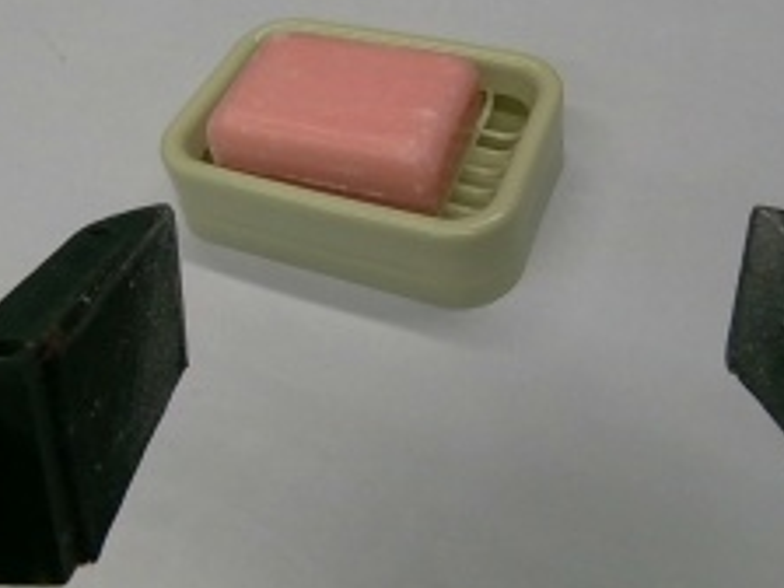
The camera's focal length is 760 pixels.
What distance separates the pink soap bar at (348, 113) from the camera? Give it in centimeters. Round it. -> 23 cm
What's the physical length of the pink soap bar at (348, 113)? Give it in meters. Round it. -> 0.08 m
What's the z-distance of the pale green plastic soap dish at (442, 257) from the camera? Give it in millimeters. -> 218 mm
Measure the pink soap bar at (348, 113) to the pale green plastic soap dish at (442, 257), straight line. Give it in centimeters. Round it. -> 5 cm
